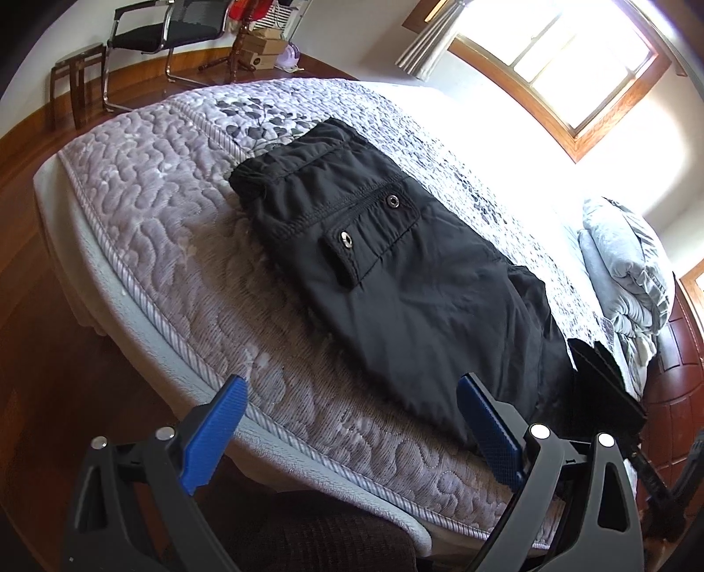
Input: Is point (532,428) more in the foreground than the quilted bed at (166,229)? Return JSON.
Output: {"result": true}
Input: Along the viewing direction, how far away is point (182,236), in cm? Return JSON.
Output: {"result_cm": 17.1}
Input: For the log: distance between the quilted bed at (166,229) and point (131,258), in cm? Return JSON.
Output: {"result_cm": 3.5}
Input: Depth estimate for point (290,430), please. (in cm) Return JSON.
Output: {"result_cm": 16.0}
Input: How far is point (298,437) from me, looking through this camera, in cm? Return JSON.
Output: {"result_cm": 16.0}
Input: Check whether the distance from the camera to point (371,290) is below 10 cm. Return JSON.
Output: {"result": false}
